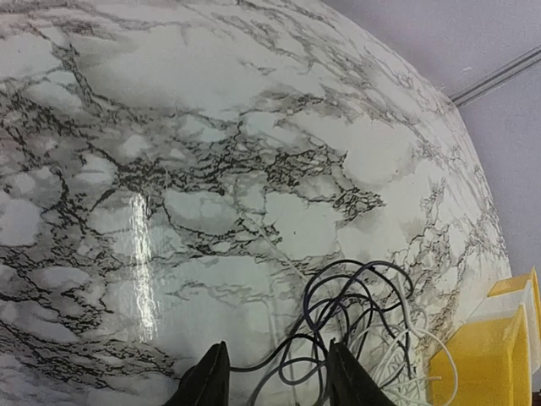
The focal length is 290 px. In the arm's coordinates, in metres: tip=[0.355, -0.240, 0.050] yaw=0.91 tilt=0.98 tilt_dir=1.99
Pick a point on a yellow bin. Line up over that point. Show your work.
Yellow bin: at (489, 350)
Spot straight below the gripper: (229, 348)
Gap right in the image ≈ 0.197 m
Gap up in the image ≈ -0.032 m
Image right, in the arm's axes = (cos(yaw), sin(yaw)) = (cos(0.91), sin(0.91)) = (0.614, 0.790)
Image up, in the arm's axes = (-sin(yaw), cos(yaw)) = (-0.790, 0.614)
Move = gap right * image right + gap up * image up = 0.197 * (0.614, 0.790) + (-0.032) * (-0.790, 0.614) = (0.146, 0.136) m
Target = tip + move = (0.355, -0.240) + (0.146, 0.136) = (0.501, -0.104) m
Length of the move = sqrt(0.146^2 + 0.136^2) = 0.200 m
Lined up to begin with (within 0.02 m)? 0.200 >= 0.02, so no
